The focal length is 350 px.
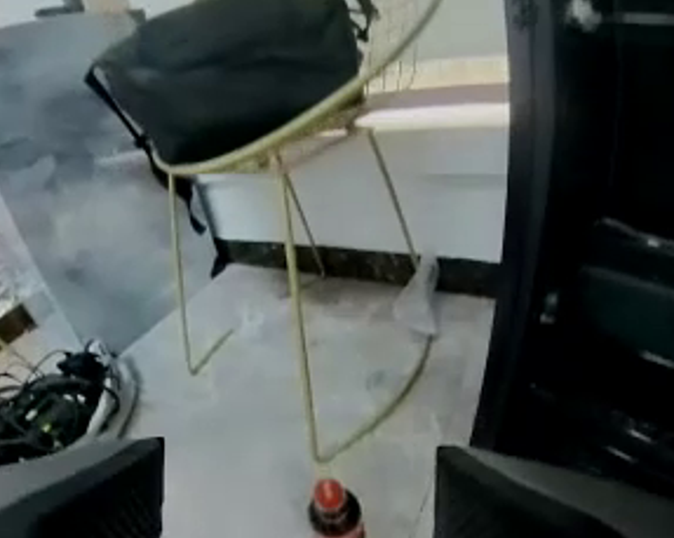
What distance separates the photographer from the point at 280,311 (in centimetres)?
92.4

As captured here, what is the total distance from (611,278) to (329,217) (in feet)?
2.178

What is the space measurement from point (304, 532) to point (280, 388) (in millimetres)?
298

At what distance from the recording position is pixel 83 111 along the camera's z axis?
683mm

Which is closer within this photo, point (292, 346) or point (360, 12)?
point (360, 12)

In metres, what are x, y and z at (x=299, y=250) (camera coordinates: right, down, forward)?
(-0.110, -0.056, 1.035)

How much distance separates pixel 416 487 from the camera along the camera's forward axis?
49.4 cm

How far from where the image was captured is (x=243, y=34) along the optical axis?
0.409m

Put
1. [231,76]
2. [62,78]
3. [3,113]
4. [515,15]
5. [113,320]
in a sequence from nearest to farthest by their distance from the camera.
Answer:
1. [515,15]
2. [231,76]
3. [3,113]
4. [62,78]
5. [113,320]

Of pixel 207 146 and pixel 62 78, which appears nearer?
pixel 207 146

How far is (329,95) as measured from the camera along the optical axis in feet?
1.447

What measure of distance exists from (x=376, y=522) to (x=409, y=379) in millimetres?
285

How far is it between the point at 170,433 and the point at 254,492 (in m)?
0.233

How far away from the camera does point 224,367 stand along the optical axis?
2.531 feet

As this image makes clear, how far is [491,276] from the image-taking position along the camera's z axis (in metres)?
0.817

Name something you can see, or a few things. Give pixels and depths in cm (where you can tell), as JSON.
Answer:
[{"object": "chair", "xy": [398, 3]}, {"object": "bag", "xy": [243, 64], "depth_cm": 41.6}]

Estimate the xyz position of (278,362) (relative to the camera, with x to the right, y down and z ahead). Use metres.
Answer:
(-0.129, 0.210, 0.768)

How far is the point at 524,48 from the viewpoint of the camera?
0.787ft
